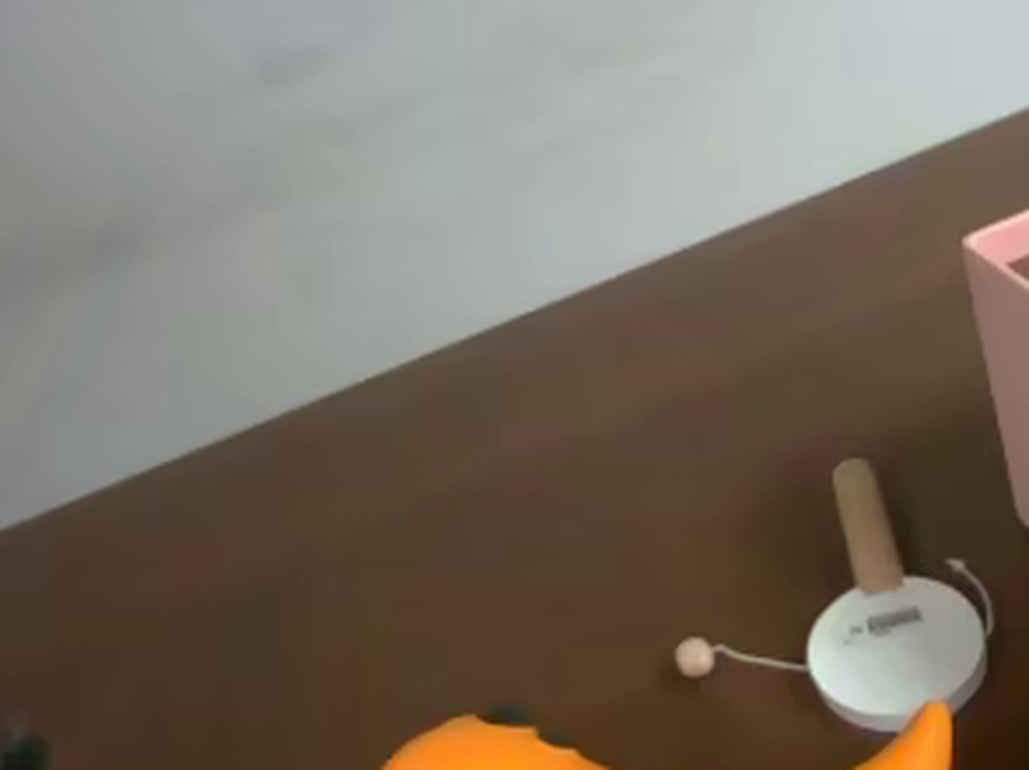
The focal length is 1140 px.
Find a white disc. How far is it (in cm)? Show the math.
Position in the image: (901, 642)
Endpoints: (814, 675), (985, 635)
Size in pixels = √((985 − 814)² + (675 − 635)²) = 176 px
Real size ≈ 4.9 cm
Distance = focal length × real size ÷ size in pixels = 1140 × 4.9 ÷ 176 = 31.7 cm
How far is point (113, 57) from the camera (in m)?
0.542
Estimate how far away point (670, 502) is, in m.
0.436
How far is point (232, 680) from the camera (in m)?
0.436
